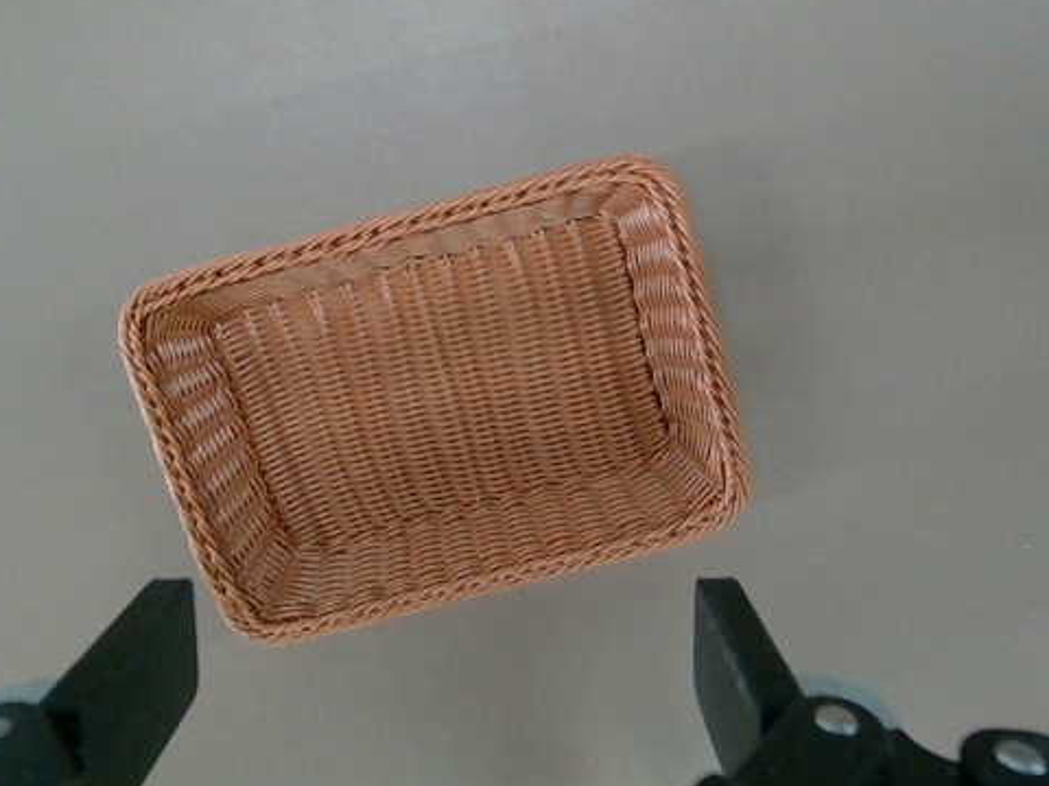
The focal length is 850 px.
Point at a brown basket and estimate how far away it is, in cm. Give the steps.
Pixel: (462, 398)
Endpoints: (166, 474), (716, 331)
Span in pixels = √((716 − 166)² + (474 − 331)²) = 568 px
True span ≈ 34.4 cm
Depth = focal length × true span ÷ span in pixels = 850 × 34.4 ÷ 568 = 51.5 cm
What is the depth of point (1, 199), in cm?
54.1
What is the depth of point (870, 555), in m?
0.595
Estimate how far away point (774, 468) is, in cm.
58.3
